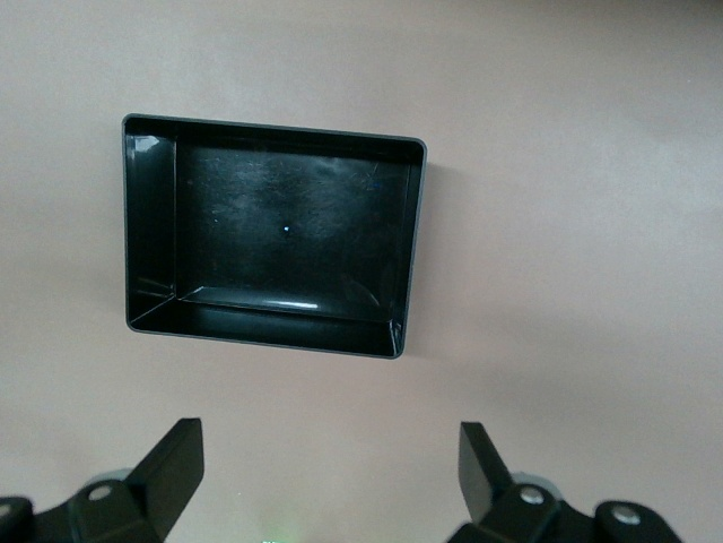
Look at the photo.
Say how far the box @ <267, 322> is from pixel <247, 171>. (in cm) 19.8 cm
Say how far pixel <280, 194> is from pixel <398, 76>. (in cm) 20.8 cm
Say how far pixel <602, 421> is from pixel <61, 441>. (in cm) 79.8 cm
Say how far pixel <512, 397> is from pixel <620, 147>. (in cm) 35.5 cm
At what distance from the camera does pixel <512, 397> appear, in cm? 60.9 cm
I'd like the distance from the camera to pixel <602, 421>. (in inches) 24.0 in
